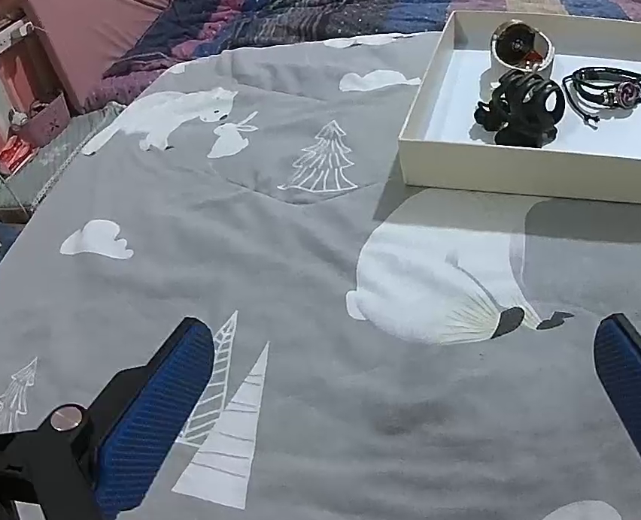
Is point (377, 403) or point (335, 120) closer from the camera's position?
point (377, 403)

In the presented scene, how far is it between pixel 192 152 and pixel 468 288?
0.255 meters

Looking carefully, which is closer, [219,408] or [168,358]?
[168,358]

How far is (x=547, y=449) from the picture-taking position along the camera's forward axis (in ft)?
0.520

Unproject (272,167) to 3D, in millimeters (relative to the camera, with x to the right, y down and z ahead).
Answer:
(-35, -66, 328)

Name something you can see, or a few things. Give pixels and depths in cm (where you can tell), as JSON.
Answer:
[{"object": "round charm", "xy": [626, 92], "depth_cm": 28.1}, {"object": "white bangle", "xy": [524, 48]}, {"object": "shallow cream tray", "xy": [627, 168], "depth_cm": 21.2}]

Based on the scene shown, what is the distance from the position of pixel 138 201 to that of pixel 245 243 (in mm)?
115

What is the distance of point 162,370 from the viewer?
94mm

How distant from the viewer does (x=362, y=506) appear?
0.164 metres

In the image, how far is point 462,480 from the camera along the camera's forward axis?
0.161 metres

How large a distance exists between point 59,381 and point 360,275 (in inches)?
7.29

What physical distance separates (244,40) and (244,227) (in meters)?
1.137

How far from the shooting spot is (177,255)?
0.932ft

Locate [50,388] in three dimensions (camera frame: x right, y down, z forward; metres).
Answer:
(-0.158, 0.078, 0.230)

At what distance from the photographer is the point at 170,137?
0.395 m

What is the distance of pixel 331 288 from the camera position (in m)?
0.242

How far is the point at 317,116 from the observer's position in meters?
0.360

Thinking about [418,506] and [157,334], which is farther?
[157,334]
